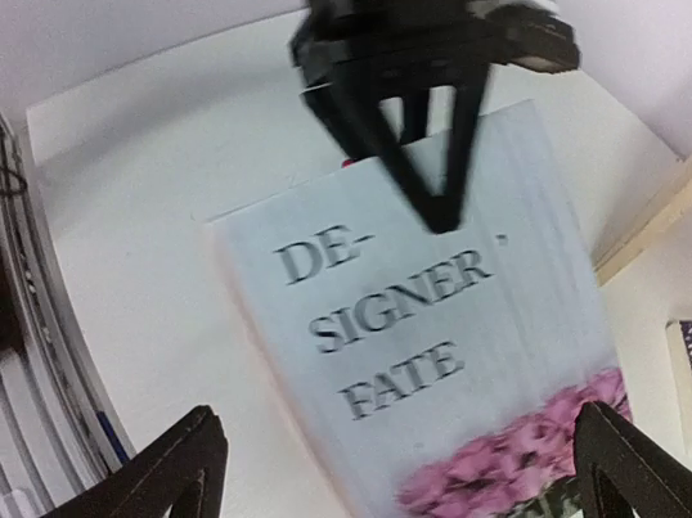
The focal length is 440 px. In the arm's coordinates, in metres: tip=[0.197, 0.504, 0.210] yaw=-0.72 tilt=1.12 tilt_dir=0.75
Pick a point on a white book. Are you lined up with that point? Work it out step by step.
White book: pixel (439, 360)
Spot straight below the gripper: (353, 465)
Error right in the image ~ 0.033 m
Error up in the image ~ 0.045 m
Image right, in the arm's axes = (cos(yaw), sin(yaw)) = (cos(-0.72), sin(-0.72)) = (0.752, -0.659)
Image up, in the arm's axes = (-sin(yaw), cos(yaw)) = (0.659, 0.752)
Move = error right * image right + error up * image up = 0.033 * (0.752, -0.659) + 0.045 * (0.659, 0.752) = (0.054, 0.012) m
Goal = tip + move = (0.197, 0.504) + (0.054, 0.012) = (0.251, 0.516) m
Distance to move = sqrt(0.054**2 + 0.012**2) = 0.055 m
Lined up (within 0.02 m)? 0.055 >= 0.02, so no
